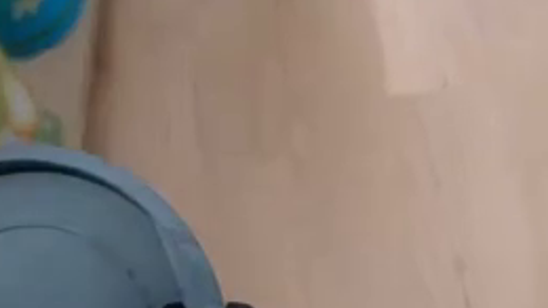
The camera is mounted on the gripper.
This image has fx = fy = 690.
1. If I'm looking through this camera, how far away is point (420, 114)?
33.6 cm.
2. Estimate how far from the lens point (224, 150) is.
34.0 cm.
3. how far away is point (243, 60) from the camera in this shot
36.5 cm.
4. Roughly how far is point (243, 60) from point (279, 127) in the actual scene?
4.6 cm.
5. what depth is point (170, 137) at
34.8 cm.
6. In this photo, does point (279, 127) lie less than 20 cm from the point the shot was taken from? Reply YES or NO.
NO.
